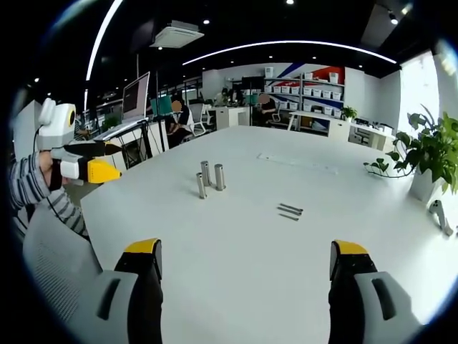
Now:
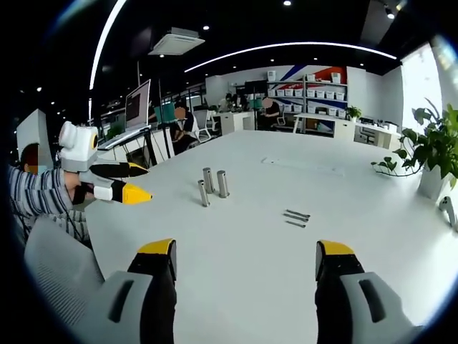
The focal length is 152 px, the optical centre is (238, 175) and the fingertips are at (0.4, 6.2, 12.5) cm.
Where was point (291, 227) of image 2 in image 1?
[285, 221]
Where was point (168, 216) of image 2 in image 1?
[165, 208]
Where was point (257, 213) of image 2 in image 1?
[253, 206]
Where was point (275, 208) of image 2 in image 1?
[269, 202]
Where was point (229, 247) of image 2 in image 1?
[225, 239]
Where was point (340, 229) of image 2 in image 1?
[332, 225]
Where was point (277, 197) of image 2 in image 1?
[271, 193]
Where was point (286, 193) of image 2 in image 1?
[280, 189]
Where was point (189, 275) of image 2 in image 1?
[184, 270]
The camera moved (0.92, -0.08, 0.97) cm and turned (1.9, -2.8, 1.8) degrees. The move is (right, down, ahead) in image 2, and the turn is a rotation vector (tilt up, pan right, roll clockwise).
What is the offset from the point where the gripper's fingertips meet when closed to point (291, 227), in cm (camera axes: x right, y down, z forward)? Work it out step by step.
Match in image 1: (285, 221)
Lens distortion: small
Corrected for the turn = (285, 221) rotated by (-1.9, 2.8, -1.8) degrees = (295, 226)
Parallax in x = 295 - 291 = 4 px, too small to triangulate
Depth ≈ 25.5 cm
Right of the camera ≈ 9.7 cm
Down from the camera ≈ 9.6 cm
From the fingertips = (right, down, depth) - fingertips = (9.7, 9.6, 25.5) - (0.4, 6.2, 12.5) = (9.3, 3.4, 13.0) cm
Between the fingers? no
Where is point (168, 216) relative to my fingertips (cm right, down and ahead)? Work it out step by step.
Match in image 1: (165, 208)
Lens distortion: small
Corrected for the turn = (165, 208) rotated by (-1.9, 2.8, -1.8) degrees = (175, 215)
Parallax in x = 175 - 168 = 7 px, too small to triangulate
Depth ≈ 30.6 cm
Right of the camera ≈ -15.7 cm
Down from the camera ≈ 9.1 cm
From the fingertips = (right, down, depth) - fingertips = (-15.7, 9.1, 30.6) - (0.4, 6.2, 12.5) = (-16.1, 2.9, 18.1) cm
Between the fingers? no
